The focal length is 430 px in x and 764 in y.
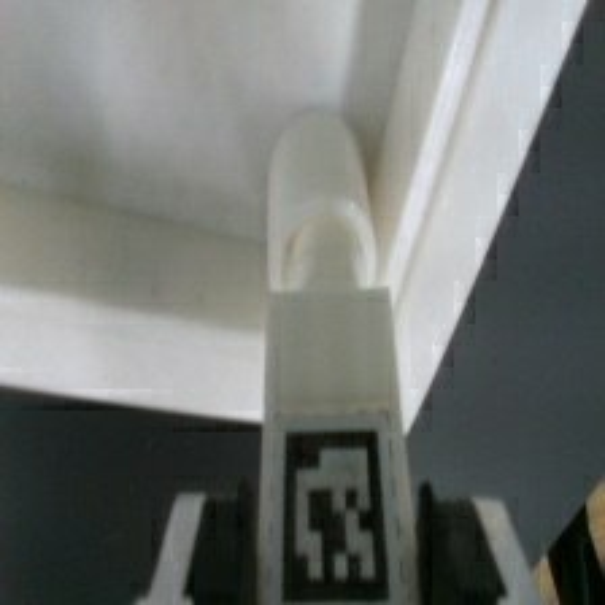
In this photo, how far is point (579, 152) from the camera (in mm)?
155

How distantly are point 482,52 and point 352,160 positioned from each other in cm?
4.0

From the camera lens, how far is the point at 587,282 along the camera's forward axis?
18.4 centimetres

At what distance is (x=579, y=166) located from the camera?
6.20 inches

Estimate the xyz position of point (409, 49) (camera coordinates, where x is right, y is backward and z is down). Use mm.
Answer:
(30, -127, -42)

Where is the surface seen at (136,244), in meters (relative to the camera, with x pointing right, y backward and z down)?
(-0.058, -0.144, -0.010)

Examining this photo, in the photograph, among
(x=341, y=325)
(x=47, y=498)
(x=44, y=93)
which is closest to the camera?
(x=341, y=325)

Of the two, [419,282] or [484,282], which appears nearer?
[419,282]

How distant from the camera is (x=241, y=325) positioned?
141 millimetres

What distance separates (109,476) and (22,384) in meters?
0.081

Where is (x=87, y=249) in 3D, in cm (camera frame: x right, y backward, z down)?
(-7.1, -13.9, -0.9)

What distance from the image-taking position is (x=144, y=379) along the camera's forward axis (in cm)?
14.6

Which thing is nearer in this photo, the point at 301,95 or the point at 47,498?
the point at 301,95

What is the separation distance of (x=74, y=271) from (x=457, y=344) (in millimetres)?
155

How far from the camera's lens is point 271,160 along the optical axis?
0.144m

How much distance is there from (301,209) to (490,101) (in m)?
0.052

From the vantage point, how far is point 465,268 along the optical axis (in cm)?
13.4

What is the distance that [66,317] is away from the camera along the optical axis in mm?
133

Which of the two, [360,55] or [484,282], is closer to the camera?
[360,55]

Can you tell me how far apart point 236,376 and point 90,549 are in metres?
0.154

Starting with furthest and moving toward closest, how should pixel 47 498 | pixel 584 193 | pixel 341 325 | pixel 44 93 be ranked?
pixel 47 498
pixel 584 193
pixel 44 93
pixel 341 325

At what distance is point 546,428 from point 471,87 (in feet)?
0.537

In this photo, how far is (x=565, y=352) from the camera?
203 millimetres
